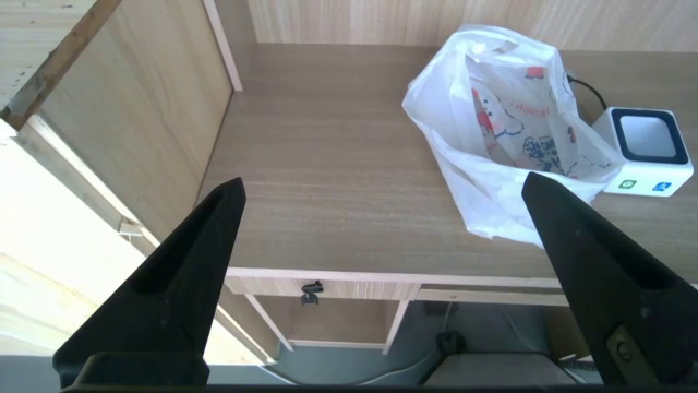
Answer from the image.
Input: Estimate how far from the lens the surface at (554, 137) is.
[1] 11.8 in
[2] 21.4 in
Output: 2
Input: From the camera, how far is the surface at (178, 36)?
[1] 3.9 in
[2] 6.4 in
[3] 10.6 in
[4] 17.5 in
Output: 4
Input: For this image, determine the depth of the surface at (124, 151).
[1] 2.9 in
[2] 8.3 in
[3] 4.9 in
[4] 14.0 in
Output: 4
